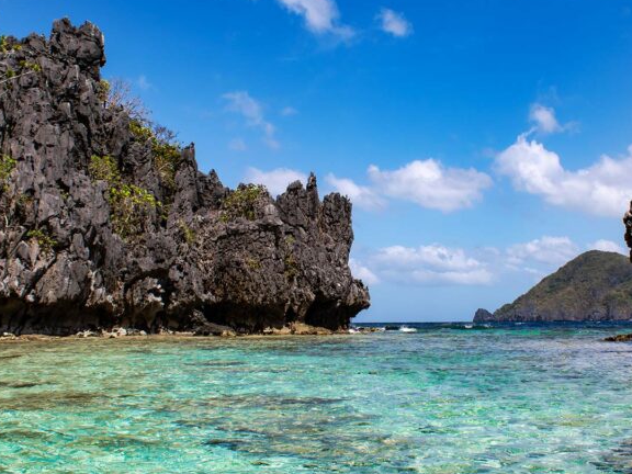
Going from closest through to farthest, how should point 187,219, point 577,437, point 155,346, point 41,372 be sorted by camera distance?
point 577,437, point 41,372, point 155,346, point 187,219

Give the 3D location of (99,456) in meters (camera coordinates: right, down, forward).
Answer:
(-2.85, 2.91, 9.48)

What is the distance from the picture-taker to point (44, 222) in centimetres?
4464

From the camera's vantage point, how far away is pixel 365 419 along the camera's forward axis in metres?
12.4

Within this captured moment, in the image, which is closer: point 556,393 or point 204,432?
point 204,432

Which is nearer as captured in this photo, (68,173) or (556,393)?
(556,393)

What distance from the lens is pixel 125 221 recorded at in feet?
175

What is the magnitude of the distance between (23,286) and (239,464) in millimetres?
35856

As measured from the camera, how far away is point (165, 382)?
18599 millimetres

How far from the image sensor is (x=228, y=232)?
60.3 metres

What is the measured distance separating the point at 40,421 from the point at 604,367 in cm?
1879

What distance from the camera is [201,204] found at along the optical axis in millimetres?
64315

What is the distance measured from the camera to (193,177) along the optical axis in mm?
63359

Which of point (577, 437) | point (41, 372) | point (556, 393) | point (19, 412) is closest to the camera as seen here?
point (577, 437)

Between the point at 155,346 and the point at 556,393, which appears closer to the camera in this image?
the point at 556,393

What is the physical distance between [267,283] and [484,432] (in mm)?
49463

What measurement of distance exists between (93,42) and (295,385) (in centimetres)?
4549

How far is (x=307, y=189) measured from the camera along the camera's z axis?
7181cm

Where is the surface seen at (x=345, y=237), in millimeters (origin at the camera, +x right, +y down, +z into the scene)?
(3197, 49, 74368)

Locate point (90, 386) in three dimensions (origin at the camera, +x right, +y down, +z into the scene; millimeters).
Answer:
(-5363, 3582, 17115)

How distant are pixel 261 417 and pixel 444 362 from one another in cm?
1583

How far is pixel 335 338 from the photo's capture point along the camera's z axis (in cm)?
5421

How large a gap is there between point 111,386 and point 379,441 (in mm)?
9024
